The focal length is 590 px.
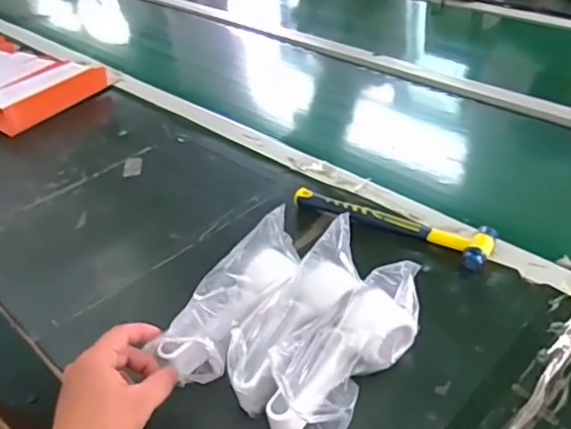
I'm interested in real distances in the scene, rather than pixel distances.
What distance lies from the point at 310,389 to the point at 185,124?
1.909 feet

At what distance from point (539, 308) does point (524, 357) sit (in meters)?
0.067

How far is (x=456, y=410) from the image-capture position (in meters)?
0.511

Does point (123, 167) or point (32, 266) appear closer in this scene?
point (32, 266)

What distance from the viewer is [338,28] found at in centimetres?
191.9

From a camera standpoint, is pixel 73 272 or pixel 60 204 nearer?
pixel 73 272

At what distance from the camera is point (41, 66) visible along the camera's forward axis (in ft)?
3.485

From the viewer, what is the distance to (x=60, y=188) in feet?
2.779

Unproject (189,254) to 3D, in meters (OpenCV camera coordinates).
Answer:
(-0.117, 0.049, 0.719)

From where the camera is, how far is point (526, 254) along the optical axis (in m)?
0.653

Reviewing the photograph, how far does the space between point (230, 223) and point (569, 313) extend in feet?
1.308

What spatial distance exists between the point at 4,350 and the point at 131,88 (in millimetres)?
713

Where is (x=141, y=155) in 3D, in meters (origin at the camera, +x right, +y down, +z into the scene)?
(-0.219, -0.090, 0.893)

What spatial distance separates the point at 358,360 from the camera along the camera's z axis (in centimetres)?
51.1

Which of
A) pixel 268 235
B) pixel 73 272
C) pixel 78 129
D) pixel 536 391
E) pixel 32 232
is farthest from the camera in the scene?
pixel 78 129

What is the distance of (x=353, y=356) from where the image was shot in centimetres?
50.8

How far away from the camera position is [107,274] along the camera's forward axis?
2.253 feet

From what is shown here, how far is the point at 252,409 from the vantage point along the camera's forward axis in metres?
0.506

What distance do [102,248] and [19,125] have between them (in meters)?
0.371

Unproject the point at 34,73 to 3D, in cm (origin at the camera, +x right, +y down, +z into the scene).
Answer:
(-44.9, -25.1, 105.0)

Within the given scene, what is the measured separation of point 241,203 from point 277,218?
0.623 feet

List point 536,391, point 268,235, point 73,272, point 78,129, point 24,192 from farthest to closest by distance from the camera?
point 78,129
point 24,192
point 73,272
point 268,235
point 536,391

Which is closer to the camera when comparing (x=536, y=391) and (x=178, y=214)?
(x=536, y=391)
